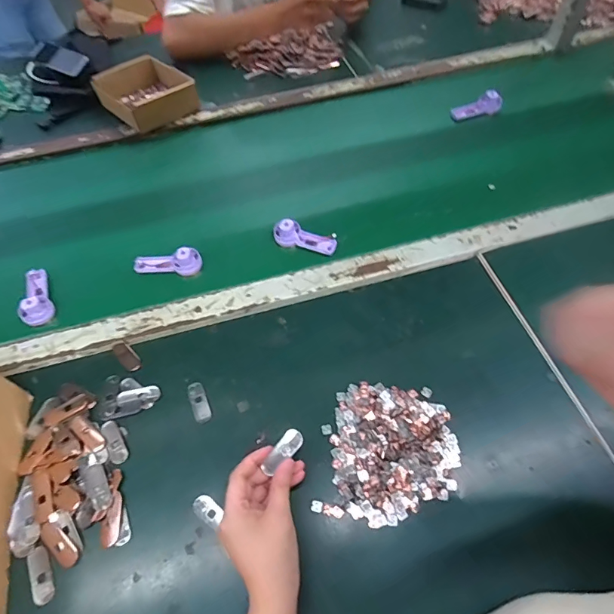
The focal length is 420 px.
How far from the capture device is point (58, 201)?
86.4 centimetres

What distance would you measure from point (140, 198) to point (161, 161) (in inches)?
4.00

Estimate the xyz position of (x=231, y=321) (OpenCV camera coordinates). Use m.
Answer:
(-0.098, 0.019, 0.546)

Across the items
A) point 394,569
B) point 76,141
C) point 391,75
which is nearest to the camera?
point 394,569

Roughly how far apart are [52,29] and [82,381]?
148.6 centimetres

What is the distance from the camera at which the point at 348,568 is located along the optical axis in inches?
15.38

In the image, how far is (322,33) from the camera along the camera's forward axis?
929 millimetres

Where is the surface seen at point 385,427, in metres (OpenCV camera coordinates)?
(0.086, 0.131, 0.458)

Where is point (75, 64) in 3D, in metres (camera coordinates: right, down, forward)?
(-0.454, -0.476, 0.822)

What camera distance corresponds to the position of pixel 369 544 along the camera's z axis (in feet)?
1.316

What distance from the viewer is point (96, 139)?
769mm

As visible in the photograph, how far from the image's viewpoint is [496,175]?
2.799 ft

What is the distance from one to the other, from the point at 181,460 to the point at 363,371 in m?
0.227

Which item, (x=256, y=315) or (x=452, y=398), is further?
(x=256, y=315)

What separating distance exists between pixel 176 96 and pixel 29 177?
331 mm

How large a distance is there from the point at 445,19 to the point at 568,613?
3.723 ft

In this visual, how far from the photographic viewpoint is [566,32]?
2.739 feet

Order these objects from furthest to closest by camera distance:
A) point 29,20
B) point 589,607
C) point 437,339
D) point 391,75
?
point 29,20
point 391,75
point 437,339
point 589,607

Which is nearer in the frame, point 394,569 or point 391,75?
point 394,569

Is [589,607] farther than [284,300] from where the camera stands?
No

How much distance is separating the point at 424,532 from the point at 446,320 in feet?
0.811

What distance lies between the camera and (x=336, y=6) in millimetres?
828

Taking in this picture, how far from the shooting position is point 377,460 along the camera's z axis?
1.435 ft
